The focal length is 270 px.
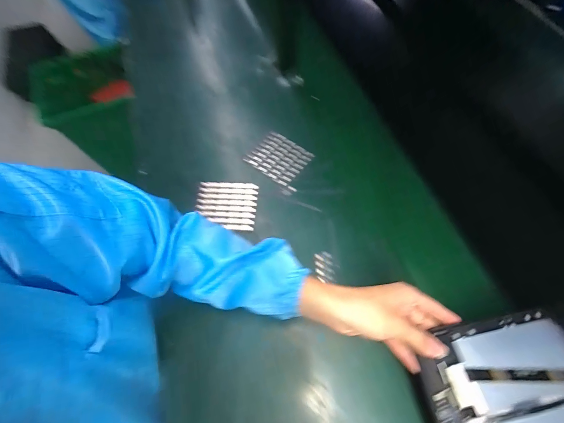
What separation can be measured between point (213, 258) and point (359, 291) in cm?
17.4

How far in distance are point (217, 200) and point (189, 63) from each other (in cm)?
97.3

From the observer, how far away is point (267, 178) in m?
0.521

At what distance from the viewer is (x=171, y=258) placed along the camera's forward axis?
337mm

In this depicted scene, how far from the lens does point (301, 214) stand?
0.488 m

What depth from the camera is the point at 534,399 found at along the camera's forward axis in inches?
11.60

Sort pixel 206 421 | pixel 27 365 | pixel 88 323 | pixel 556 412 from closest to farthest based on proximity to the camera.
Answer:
1. pixel 27 365
2. pixel 88 323
3. pixel 556 412
4. pixel 206 421

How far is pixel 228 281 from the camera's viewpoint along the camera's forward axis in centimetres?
32.8

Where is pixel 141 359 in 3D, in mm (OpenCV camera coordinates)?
(-169, 178, 330)

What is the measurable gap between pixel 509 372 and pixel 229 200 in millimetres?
450

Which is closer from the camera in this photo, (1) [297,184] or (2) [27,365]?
(2) [27,365]

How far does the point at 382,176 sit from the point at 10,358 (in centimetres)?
55.3

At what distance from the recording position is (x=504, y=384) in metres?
0.303

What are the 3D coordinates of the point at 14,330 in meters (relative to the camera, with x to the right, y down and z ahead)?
(-0.187, 0.083, 0.193)

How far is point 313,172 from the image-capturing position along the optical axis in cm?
51.2

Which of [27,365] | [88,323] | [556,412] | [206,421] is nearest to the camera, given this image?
[27,365]

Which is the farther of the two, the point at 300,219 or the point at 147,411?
the point at 300,219

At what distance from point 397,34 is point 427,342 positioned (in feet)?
3.444

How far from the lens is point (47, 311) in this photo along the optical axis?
0.706ft

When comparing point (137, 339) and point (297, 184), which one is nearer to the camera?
point (137, 339)

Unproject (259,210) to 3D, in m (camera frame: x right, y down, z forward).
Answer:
(-0.039, -0.002, 0.490)

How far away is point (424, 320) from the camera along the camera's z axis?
341mm

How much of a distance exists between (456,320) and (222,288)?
0.288 meters
